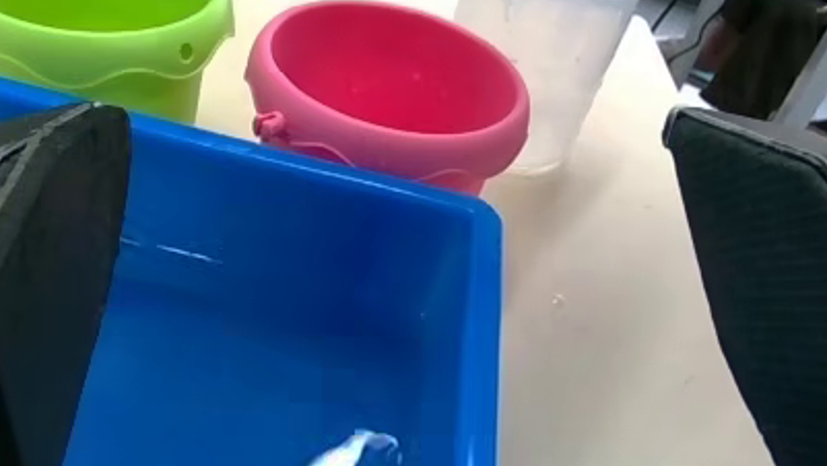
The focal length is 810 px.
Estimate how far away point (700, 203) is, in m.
0.09
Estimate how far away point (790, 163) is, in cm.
7.4
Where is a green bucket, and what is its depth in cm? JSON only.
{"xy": [128, 38], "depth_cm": 31.2}
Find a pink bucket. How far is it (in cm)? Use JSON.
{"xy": [376, 87], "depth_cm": 38.8}
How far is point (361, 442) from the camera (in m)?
0.27
